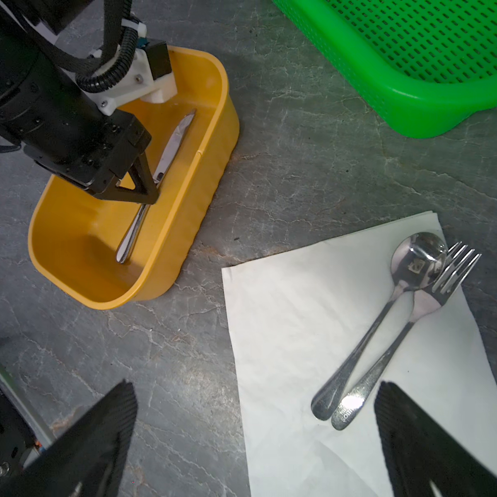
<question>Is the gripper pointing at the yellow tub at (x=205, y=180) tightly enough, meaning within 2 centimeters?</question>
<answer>no</answer>
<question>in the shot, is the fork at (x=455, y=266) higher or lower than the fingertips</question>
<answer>higher</answer>
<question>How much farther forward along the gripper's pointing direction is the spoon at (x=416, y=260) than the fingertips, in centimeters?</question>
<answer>12.9 centimeters</answer>
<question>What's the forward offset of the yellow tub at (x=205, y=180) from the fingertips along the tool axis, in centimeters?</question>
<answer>20.1 centimeters</answer>
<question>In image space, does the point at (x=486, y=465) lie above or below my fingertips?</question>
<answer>below</answer>
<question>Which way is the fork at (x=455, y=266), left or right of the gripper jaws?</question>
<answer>right</answer>
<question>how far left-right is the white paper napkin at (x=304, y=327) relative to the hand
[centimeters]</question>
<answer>4.7 centimeters to the right</answer>
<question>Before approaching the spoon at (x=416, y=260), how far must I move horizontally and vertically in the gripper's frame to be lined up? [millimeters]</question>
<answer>132 millimeters to the right and 27 millimeters down</answer>
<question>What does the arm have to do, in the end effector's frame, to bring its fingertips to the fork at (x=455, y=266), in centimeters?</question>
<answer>16.2 centimeters to the right, 3.0 centimeters down and 12.5 centimeters forward</answer>
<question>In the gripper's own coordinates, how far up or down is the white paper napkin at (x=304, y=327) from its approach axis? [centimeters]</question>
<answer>8.7 centimeters down</answer>
